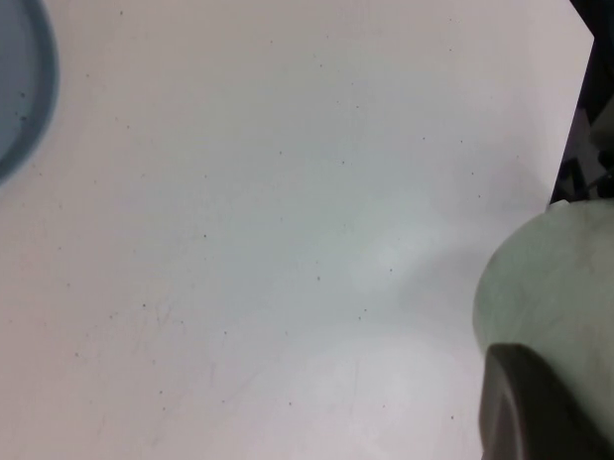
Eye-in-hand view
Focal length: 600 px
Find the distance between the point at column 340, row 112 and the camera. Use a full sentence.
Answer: From the lens, the point at column 340, row 112 is about 431 mm away.
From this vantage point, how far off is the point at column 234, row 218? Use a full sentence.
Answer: Measured from the camera, the point at column 234, row 218 is 350 mm away.
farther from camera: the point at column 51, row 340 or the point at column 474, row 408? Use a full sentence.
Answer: Of the point at column 51, row 340 and the point at column 474, row 408, the one sitting further away is the point at column 474, row 408.
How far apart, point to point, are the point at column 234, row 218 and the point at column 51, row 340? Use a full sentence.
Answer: From the point at column 234, row 218 to the point at column 51, row 340 it is 122 mm.
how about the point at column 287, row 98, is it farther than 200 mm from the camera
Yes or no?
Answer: yes
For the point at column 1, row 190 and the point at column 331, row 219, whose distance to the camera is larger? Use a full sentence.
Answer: In this photo, of the point at column 1, row 190 and the point at column 331, row 219, the more distant one is the point at column 331, row 219.
